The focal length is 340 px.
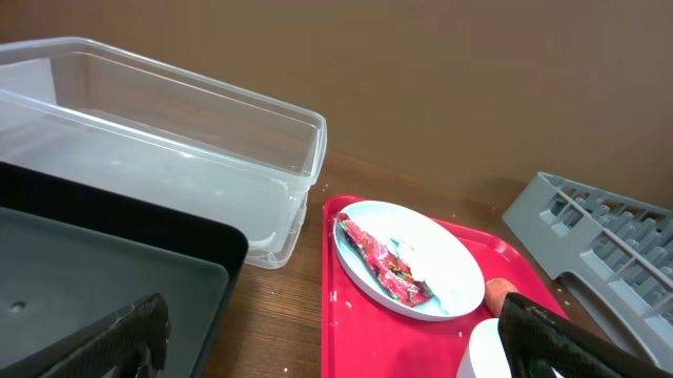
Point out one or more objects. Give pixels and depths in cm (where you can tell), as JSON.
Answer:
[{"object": "wrapper", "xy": [384, 267], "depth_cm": 35.9}, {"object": "black tray", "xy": [95, 274], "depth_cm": 26.4}, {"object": "plate", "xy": [452, 257], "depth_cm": 43.1}, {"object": "clear tub", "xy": [158, 158]}]

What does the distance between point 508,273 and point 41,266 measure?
503 millimetres

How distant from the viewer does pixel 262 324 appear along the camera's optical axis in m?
0.279

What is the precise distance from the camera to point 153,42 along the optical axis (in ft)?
1.746

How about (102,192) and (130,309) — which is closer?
(130,309)

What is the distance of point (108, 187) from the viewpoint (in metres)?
0.347

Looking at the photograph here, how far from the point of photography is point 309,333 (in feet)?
0.944

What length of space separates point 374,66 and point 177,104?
0.985 ft

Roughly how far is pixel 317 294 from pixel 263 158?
0.218 metres

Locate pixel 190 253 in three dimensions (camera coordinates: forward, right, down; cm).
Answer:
(30.8, -13.3, 5.7)

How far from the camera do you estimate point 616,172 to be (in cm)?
63.4

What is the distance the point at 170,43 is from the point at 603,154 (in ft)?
2.526

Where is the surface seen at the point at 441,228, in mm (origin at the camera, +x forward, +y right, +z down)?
(460, 140, 51)

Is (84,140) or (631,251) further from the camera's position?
(631,251)

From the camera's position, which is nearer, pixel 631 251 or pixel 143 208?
pixel 143 208

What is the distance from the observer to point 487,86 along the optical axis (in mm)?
557

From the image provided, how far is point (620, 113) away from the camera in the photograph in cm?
57.6

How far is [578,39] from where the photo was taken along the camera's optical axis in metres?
0.518
